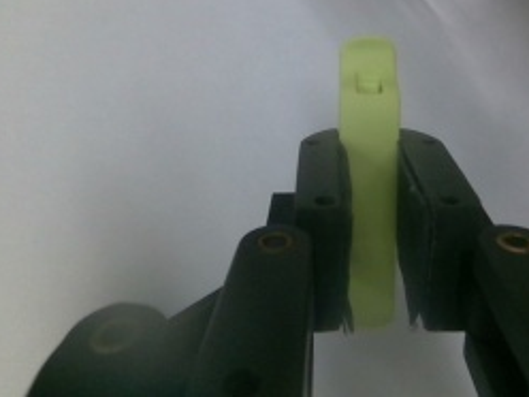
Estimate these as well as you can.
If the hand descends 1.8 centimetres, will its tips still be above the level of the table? yes
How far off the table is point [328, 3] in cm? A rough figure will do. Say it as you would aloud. zero centimetres
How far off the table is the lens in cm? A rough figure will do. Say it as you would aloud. fifteen centimetres
